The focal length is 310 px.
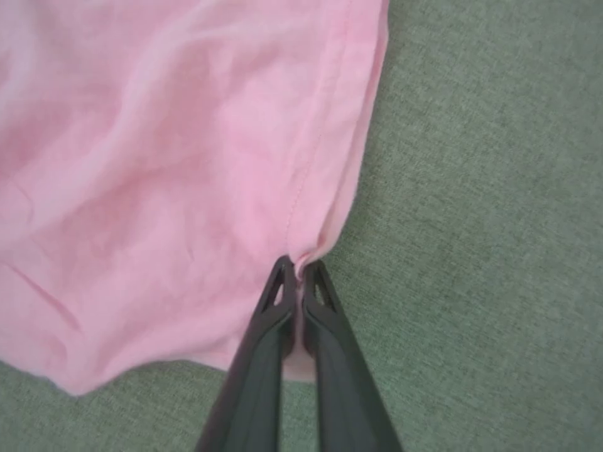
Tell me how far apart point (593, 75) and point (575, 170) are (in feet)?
0.170

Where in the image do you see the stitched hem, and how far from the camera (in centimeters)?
(338, 125), 11.2 centimeters

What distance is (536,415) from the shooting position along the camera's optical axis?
0.128 m

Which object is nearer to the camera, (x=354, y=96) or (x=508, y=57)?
(x=354, y=96)

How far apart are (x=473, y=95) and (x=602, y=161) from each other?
7.0cm

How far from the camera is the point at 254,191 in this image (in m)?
0.115

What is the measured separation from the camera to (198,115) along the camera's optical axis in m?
0.117

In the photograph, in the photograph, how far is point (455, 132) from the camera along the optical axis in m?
0.132

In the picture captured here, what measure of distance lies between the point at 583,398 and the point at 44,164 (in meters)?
0.242

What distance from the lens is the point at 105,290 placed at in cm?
11.1

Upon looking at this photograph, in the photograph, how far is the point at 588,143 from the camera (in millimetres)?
140

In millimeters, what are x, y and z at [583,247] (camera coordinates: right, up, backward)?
(125, -9, -134)

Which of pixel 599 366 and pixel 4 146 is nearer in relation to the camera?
pixel 4 146

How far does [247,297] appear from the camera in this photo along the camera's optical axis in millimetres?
111

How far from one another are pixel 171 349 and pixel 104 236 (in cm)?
4.8

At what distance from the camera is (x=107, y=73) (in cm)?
11.7

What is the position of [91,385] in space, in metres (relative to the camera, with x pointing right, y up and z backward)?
(-0.077, -0.058, -0.110)
